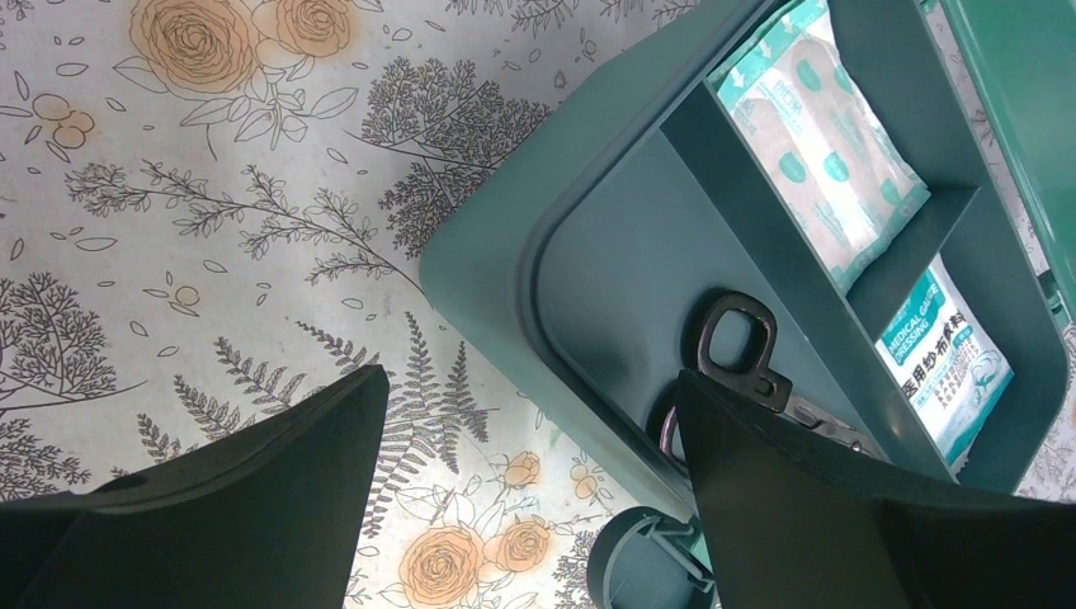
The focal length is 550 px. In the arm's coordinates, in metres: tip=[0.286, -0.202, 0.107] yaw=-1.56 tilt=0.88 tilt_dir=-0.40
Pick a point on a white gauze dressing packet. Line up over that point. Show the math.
White gauze dressing packet: at (943, 358)
Spot straight below the gripper: (532, 379)
Offset right in the image ≈ 0.171 m
Offset up in the image ≈ -0.005 m, ignoring height (the point only appears above the landing spot because of the viewpoint)
Image right, in the arm's axes = (cos(yaw), sin(yaw)) = (cos(-1.56), sin(-1.56)) = (0.011, -1.000)
Image up, in the arm's axes = (-sin(yaw), cos(yaw)) = (1.000, 0.011)
Move = offset right × image right + offset up × image up = 0.171 × (0.011, -1.000) + (-0.005) × (1.000, 0.011) = (-0.003, -0.171) m
New position = tip + move = (0.286, -0.202) + (-0.003, -0.171) = (0.283, -0.373) m
Length of the move = √((-0.003)² + (-0.171)²) = 0.171 m
Lined up before the move (within 0.02 m)? 0.171 ≥ 0.02, so no
